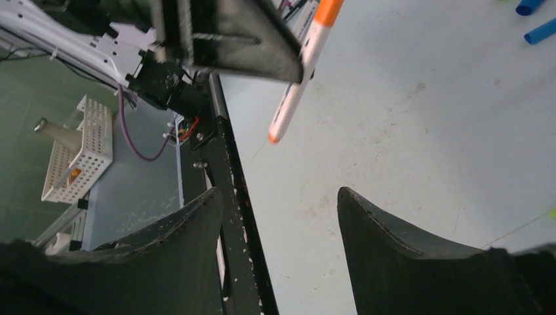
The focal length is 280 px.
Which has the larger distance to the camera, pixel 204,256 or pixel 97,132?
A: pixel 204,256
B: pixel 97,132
B: pixel 97,132
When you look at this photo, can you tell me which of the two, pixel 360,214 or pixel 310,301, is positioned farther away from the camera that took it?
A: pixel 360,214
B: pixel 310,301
B: pixel 310,301
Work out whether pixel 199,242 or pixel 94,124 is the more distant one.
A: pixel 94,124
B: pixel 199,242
A: pixel 94,124
